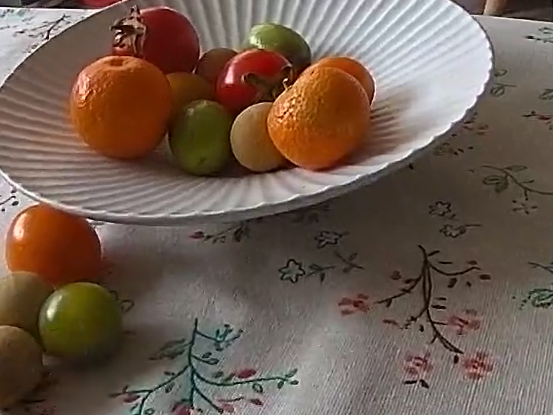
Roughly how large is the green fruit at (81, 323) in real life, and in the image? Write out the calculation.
Actual size ≈ 2.5 cm
Edge pixels: (81, 282), (81, 362)
Size in the image = 362 - 282 = 80 px
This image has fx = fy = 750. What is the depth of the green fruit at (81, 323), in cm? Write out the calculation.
Distance = focal length * actual size / size in the image = 750 * 2.5 / 80 = 23.4 cm
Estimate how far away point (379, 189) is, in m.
0.29
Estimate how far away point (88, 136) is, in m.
0.27
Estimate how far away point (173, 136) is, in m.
0.28
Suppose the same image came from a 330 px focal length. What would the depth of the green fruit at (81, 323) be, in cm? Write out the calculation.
Distance = focal length * actual size / size in the image = 330 * 2.5 / 80 = 10.3 cm
